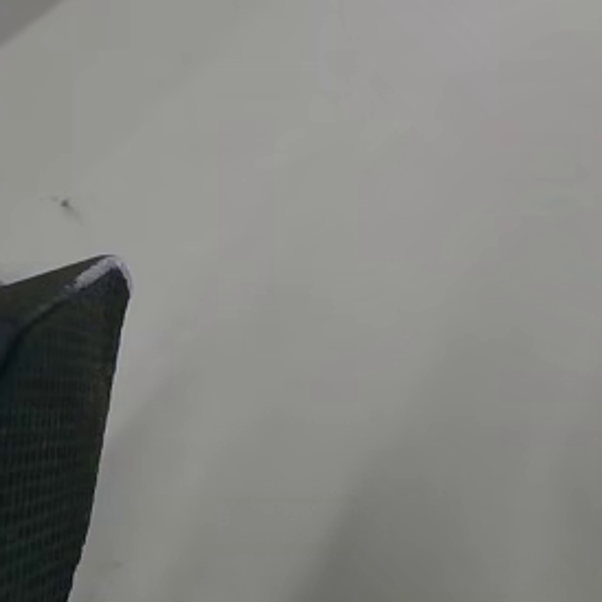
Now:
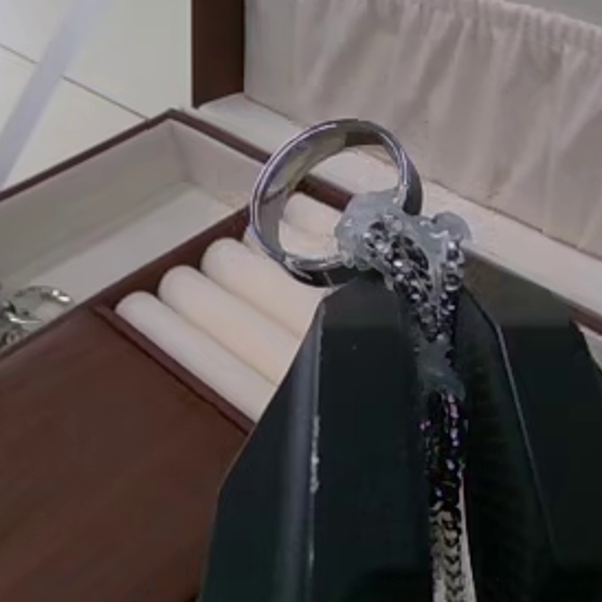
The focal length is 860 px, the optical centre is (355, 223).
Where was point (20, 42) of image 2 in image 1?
out of view
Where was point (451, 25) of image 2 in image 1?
out of view
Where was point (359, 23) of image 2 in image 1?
out of view
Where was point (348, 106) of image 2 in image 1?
out of view
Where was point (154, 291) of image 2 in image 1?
out of view
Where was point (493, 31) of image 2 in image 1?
out of view
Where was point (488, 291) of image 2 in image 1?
on the gripper
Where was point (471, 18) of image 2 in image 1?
out of view
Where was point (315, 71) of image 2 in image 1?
out of view
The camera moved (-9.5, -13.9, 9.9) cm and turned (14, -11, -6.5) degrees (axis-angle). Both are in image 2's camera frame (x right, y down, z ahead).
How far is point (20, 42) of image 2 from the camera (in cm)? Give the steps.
Match in image 1: out of view, so can't triangulate
Estimated depth ≈ 48.6 cm
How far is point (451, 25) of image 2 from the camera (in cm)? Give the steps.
Match in image 1: out of view, so can't triangulate
Estimated depth ≈ 23.2 cm
